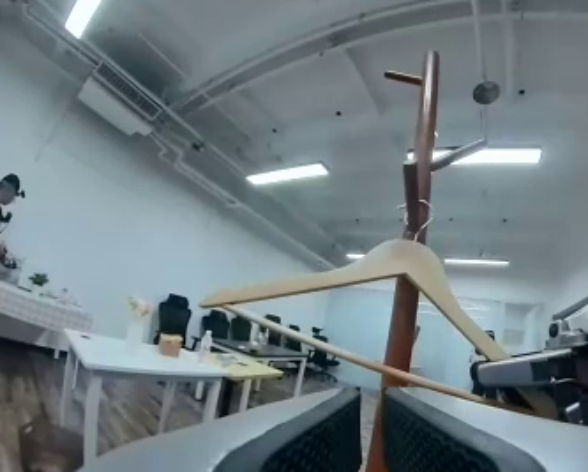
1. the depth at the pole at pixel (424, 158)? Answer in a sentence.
The pole at pixel (424, 158) appears at a camera distance of 14.2 in.
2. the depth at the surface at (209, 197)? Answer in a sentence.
The surface at (209, 197) appears at a camera distance of 176.0 in.
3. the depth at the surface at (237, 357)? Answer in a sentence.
The surface at (237, 357) appears at a camera distance of 89.1 in.
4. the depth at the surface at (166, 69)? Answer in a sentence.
The surface at (166, 69) appears at a camera distance of 113.8 in.
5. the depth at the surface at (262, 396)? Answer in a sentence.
The surface at (262, 396) appears at a camera distance of 137.1 in.
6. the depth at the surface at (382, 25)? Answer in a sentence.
The surface at (382, 25) appears at a camera distance of 71.8 in.
